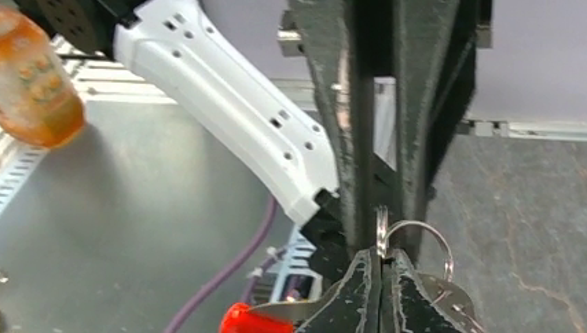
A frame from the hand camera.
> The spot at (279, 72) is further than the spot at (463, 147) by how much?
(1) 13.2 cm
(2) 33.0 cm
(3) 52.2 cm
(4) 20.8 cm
1
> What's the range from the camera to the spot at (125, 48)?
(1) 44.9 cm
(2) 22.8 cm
1
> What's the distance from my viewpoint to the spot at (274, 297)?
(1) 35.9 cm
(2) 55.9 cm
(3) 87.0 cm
2
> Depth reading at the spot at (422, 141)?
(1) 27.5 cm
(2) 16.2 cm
2
